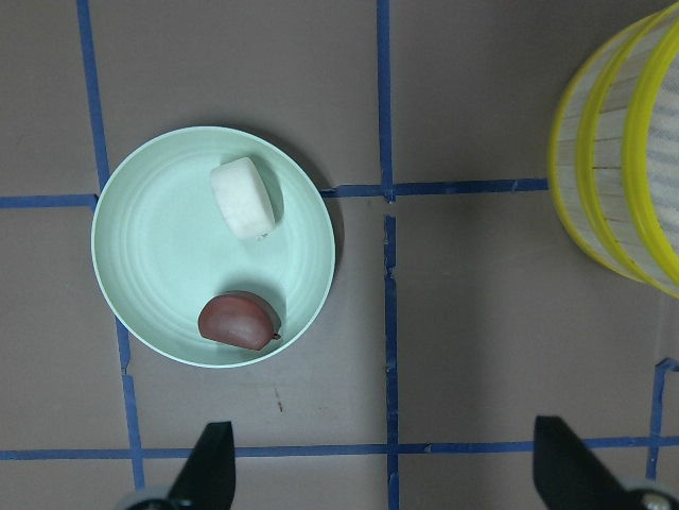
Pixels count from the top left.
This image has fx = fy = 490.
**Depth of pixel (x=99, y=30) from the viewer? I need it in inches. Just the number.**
15.7

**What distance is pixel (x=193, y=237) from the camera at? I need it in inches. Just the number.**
16.6

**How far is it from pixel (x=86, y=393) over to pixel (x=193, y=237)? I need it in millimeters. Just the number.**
182

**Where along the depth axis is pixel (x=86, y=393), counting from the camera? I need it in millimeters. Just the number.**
453

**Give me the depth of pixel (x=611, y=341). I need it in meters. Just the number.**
0.435

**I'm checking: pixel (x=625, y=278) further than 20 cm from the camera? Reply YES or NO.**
YES

